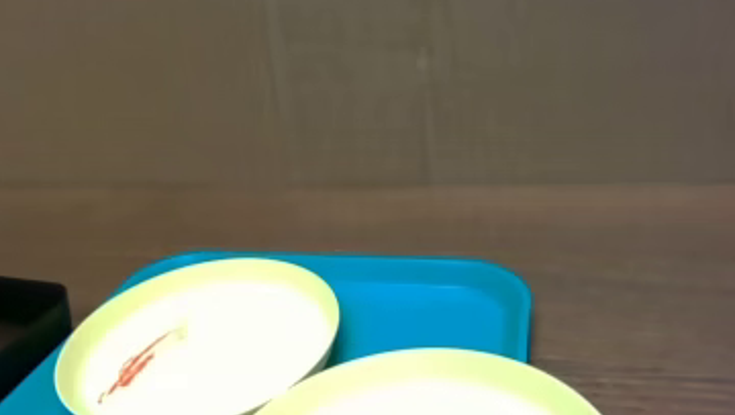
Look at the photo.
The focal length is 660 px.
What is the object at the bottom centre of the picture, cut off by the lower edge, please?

A pale, round plate or bowl.

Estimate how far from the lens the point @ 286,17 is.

Estimated at 626 mm.

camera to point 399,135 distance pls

Depth: 641 mm.

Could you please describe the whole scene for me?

Two pale, shallow dishes sit on a blue tray with rounded corners, and one of them has a reddish streak inside. The tray rests on a brown surface in front of a plain grey-brown background. Part of a black object is visible at the left edge.

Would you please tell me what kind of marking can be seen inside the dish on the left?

There is a reddish streak or smear on its pale inner surface.

